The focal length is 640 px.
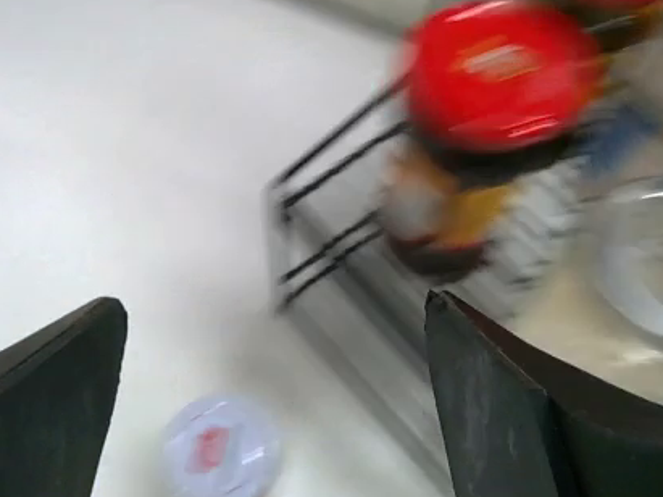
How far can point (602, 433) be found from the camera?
7.0 centimetres

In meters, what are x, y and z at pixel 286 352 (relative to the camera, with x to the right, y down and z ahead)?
(-0.033, 0.075, 0.462)

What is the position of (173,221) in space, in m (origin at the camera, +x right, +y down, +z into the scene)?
(-0.127, -0.022, 0.507)

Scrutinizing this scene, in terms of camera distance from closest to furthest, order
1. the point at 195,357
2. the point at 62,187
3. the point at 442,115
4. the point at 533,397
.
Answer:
1. the point at 533,397
2. the point at 442,115
3. the point at 195,357
4. the point at 62,187

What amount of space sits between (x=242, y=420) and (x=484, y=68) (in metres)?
0.224

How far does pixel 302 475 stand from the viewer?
1.393 feet

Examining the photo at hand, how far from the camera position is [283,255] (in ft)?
1.635

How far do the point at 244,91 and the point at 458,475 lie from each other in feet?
1.624

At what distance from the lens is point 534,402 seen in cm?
8.5

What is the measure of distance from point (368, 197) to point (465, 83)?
30.2 centimetres

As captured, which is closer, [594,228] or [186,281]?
[594,228]

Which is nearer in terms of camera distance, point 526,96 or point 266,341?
point 526,96

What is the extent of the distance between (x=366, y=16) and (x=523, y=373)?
0.575 metres

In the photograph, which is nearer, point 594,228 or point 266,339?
point 594,228

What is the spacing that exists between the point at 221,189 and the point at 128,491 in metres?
0.238

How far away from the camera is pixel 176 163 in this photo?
20.94 inches

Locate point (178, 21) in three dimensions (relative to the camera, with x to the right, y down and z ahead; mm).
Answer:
(-150, -222, 608)

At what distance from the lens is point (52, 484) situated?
0.104 metres

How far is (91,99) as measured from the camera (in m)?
0.560

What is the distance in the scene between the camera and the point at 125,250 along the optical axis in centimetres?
49.3

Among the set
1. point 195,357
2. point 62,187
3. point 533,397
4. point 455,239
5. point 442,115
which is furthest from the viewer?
point 62,187

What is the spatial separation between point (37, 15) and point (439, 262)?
514 mm

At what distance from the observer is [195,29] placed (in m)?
0.605
